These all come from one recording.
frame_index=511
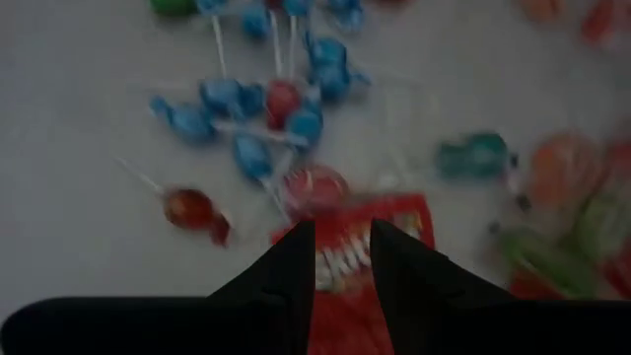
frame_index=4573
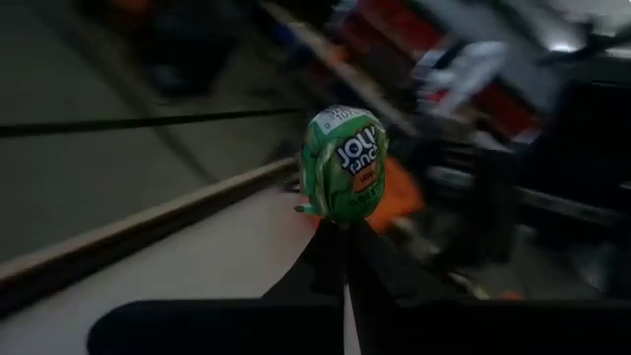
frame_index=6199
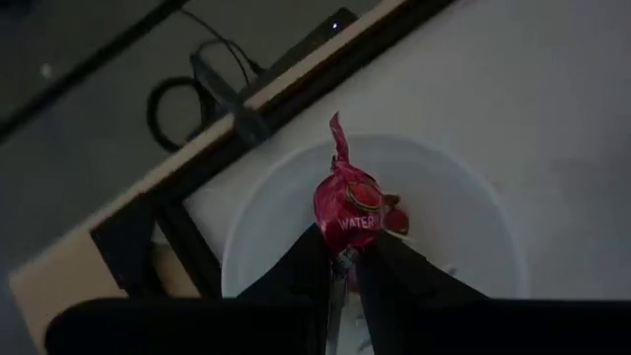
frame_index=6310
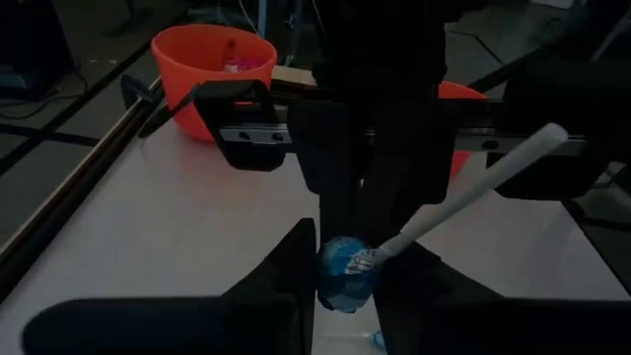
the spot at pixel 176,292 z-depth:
329 millimetres
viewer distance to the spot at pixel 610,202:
2079 millimetres
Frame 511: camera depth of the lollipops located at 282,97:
182 millimetres
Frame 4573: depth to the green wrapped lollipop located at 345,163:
95 millimetres
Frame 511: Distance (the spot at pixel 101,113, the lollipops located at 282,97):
110 millimetres
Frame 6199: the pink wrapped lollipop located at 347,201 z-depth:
82 millimetres
